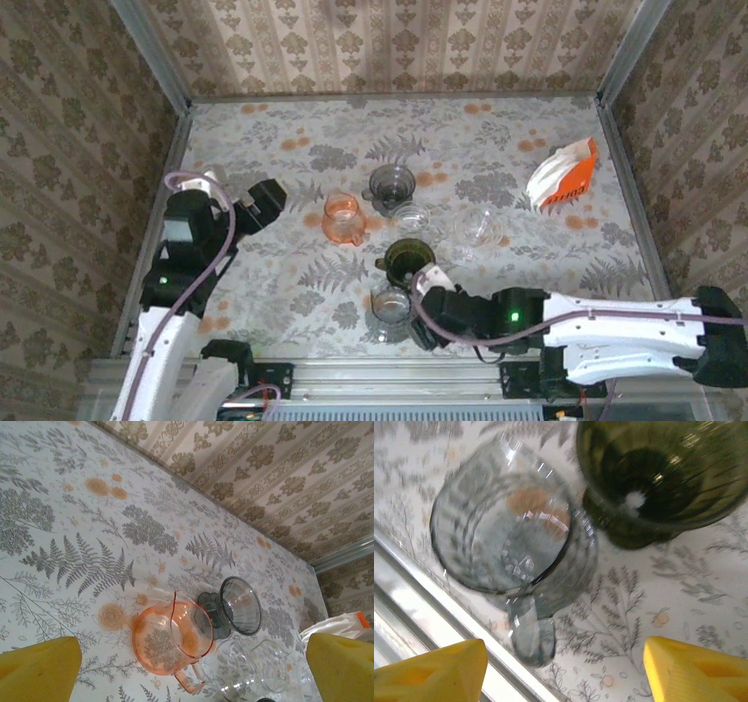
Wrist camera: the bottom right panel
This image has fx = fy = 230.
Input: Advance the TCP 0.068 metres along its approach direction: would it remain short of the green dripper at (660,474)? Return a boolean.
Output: True
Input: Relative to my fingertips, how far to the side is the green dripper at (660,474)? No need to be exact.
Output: About 0.08 metres to the right.
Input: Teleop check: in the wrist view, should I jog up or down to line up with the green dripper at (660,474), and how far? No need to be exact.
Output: Go 0.06 metres up.
